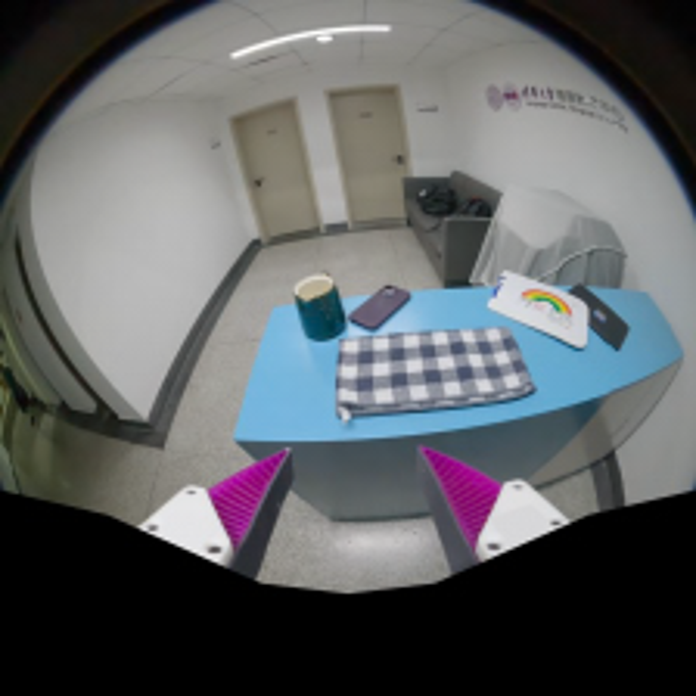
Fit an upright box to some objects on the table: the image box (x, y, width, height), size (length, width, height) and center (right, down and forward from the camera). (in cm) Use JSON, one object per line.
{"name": "checkered cloth", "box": [336, 326, 198, 93], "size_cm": [37.5, 18.3, 1.9], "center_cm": [16.6, 3.9, 49.9]}

